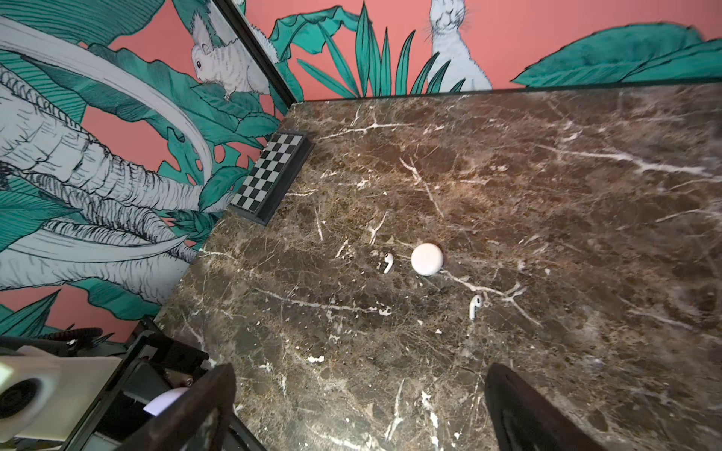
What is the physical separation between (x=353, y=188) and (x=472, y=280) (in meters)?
0.299

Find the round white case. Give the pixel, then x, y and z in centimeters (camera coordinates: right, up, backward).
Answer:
[427, 259], at (10.8, -3.9, -39.5)

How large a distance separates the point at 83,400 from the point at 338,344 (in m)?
0.292

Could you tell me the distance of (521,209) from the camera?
1.278 ft

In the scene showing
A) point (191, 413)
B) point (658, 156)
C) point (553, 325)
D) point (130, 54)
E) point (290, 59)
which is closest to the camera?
point (191, 413)

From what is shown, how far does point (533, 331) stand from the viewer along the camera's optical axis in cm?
31.8

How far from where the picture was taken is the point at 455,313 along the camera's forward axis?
364mm

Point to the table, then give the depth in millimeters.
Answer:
(566, 203), 368 millimeters

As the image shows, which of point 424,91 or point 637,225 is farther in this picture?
point 424,91

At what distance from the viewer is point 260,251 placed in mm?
586

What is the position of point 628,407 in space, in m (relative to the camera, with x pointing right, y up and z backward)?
(0.279, -0.167, -0.260)

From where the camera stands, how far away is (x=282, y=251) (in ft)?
1.832

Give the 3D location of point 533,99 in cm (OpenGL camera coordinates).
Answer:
(32.4, 23.3, -46.8)

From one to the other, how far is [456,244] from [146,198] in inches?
27.69

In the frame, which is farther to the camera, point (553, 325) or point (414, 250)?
point (414, 250)

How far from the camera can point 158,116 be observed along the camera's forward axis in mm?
594

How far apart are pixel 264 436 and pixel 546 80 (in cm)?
77.5

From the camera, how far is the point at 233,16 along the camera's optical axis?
67.1cm

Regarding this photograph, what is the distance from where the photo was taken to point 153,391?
185 millimetres
